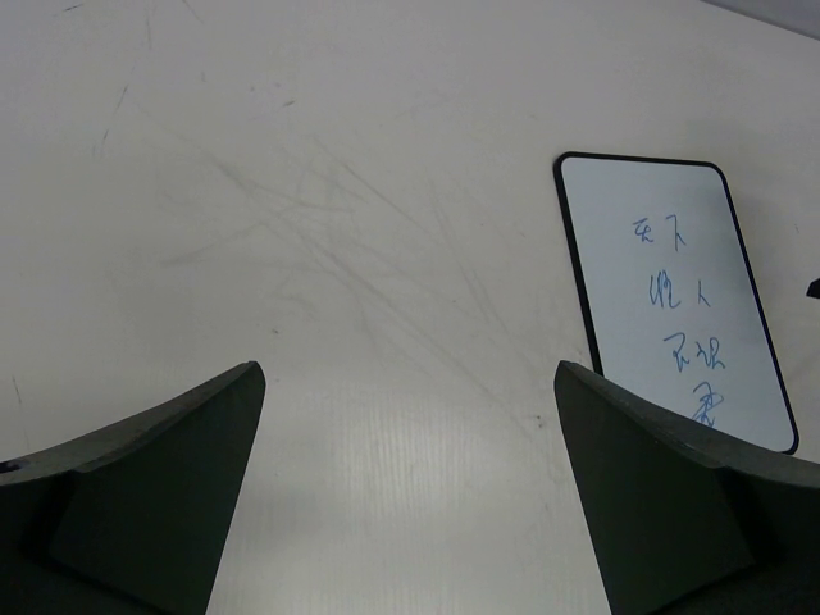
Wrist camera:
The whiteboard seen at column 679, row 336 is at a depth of 45 centimeters.
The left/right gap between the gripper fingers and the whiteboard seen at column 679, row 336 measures 24 centimeters right.
